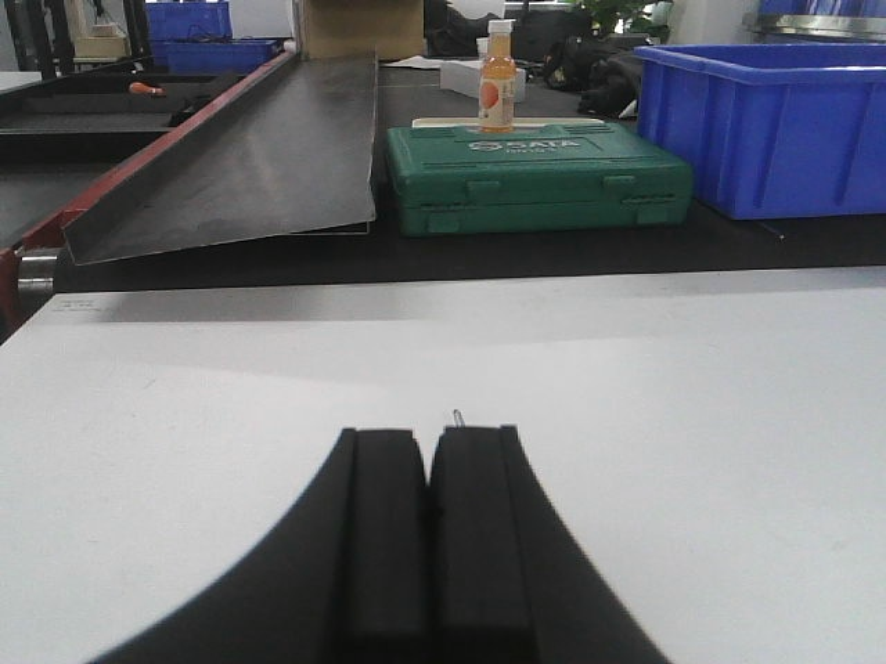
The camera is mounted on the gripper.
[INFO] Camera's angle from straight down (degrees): 63
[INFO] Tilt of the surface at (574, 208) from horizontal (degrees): 90
